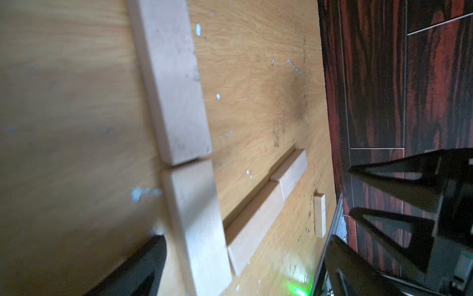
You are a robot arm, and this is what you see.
Q: Please give the horizontal and the vertical move that line up the jaws with the pale block near 188,181. Tell me briefly.
A: The move is 3.2 cm left and 2.8 cm up.
Q: What is the projected distance from the fingertips to the pale block near 188,181 along the approach direction? Tell me briefly.
A: Approximately 1.8 cm.
